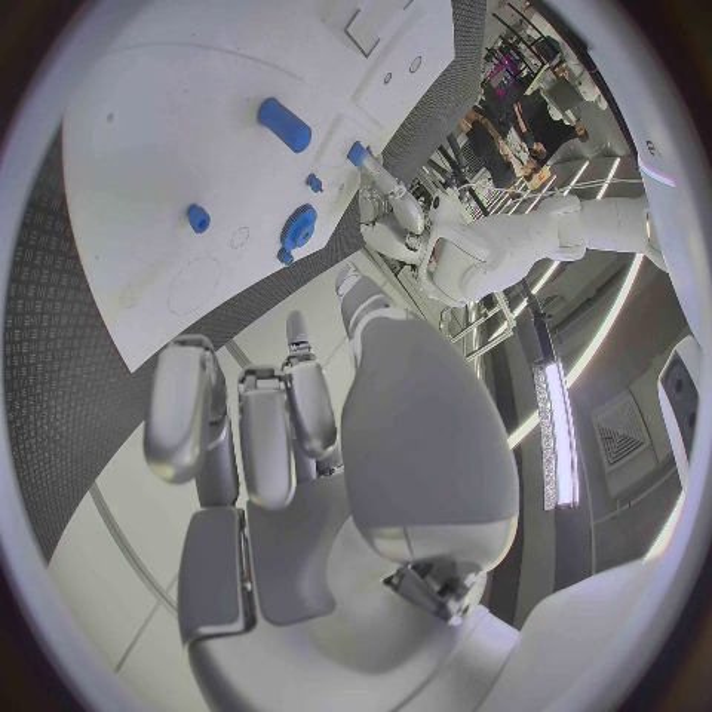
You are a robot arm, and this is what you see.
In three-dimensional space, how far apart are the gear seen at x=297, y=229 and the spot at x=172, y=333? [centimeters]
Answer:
18.6
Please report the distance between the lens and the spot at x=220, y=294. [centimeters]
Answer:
21.8
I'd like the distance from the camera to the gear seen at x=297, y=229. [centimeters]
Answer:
24.0
